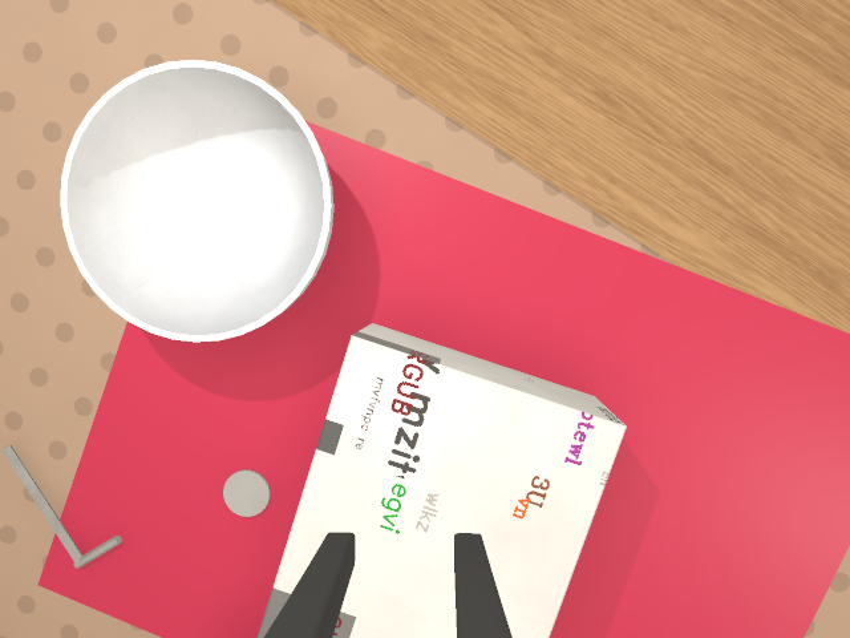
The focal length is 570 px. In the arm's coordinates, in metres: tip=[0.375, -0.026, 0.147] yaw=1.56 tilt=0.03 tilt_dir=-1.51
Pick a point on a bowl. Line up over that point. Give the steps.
Bowl: pixel (195, 201)
Going straight down, the gripper lands at: (427, 435)
Gap right in the image ≈ -0.121 m
Gap up in the image ≈ 0.105 m
Image right, in the arm's axes = (cos(yaw), sin(yaw)) = (cos(1.56), sin(1.56)) = (0.011, 1.000)
Image up, in the arm's axes = (-sin(yaw), cos(yaw)) = (-1.000, 0.011)
Move = gap right × image right + gap up × image up = -0.121 × (0.011, 1.000) + 0.105 × (-1.000, 0.011) = (-0.106, -0.120) m
Goal = tip + move = (0.375, -0.026) + (-0.106, -0.120) = (0.269, -0.146) m
Distance to move = √((-0.106)² + (-0.120)²) = 0.160 m
Lined up before the move (within 0.02 m)? 0.160 ≥ 0.02, so no
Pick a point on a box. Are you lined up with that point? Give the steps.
Box: pixel (441, 476)
Going straight down, the gripper lands at: (427, 435)
Gap right in the image ≈ 0.006 m
Gap up in the image ≈ -0.017 m
Image right, in the arm's axes = (cos(yaw), sin(yaw)) = (cos(1.56), sin(1.56)) = (0.011, 1.000)
Image up, in the arm's axes = (-sin(yaw), cos(yaw)) = (-1.000, 0.011)
Move = gap right × image right + gap up × image up = 0.006 × (0.011, 1.000) + (-0.017) × (-1.000, 0.011) = (0.017, 0.006) m
Goal = tip + move = (0.375, -0.026) + (0.017, 0.006) = (0.392, -0.020) m
Distance to move = √(0.017² + 0.006²) = 0.018 m
Lined up (within 0.02 m)? 0.018 < 0.02, so yes
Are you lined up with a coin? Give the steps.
Coin: pixel (246, 493)
Going straight down, the gripper lands at: (427, 435)
Gap right in the image ≈ -0.100 m
Gap up in the image ≈ -0.049 m
Image right, in the arm's axes = (cos(yaw), sin(yaw)) = (cos(1.56), sin(1.56)) = (0.011, 1.000)
Image up, in the arm's axes = (-sin(yaw), cos(yaw)) = (-1.000, 0.011)
Move = gap right × image right + gap up × image up = -0.100 × (0.011, 1.000) + (-0.049) × (-1.000, 0.011) = (0.048, -0.101) m
Goal = tip + move = (0.375, -0.026) + (0.048, -0.101) = (0.423, -0.127) m
Distance to move = √(0.048² + (-0.101)²) = 0.112 m
Lined up (within 0.02 m)? 0.112 ≥ 0.02, so no
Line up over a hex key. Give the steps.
Hex key: pixel (53, 517)
Going straight down, the gripper lands at: (427, 435)
Gap right in the image ≈ -0.208 m
Gap up in the image ≈ -0.064 m
Image right, in the arm's axes = (cos(yaw), sin(yaw)) = (cos(1.56), sin(1.56)) = (0.011, 1.000)
Image up, in the arm's axes = (-sin(yaw), cos(yaw)) = (-1.000, 0.011)
Move = gap right × image right + gap up × image up = -0.208 × (0.011, 1.000) + (-0.064) × (-1.000, 0.011) = (0.062, -0.209) m
Goal = tip + move = (0.375, -0.026) + (0.062, -0.209) = (0.437, -0.235) m
Distance to move = √(0.062² + (-0.209)²) = 0.218 m
Lined up before the move (within 0.02 m)? 0.218 ≥ 0.02, so no
